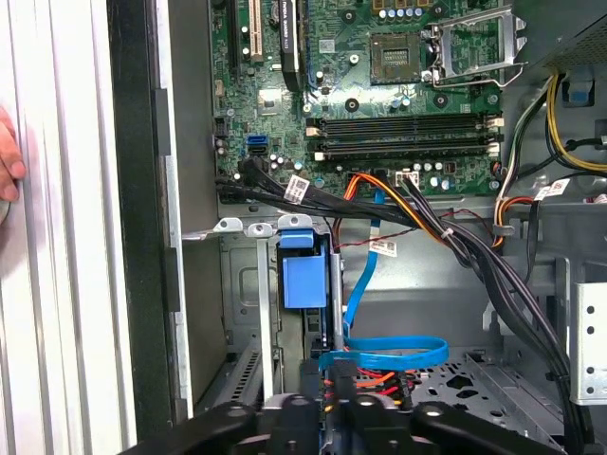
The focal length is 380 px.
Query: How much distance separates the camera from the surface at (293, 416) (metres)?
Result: 0.105
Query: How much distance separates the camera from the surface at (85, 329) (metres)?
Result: 0.367
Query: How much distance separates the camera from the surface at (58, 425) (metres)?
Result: 0.372
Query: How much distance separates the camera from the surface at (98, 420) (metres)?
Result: 0.371
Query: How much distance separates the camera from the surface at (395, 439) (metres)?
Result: 0.092
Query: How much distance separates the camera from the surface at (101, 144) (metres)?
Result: 0.357
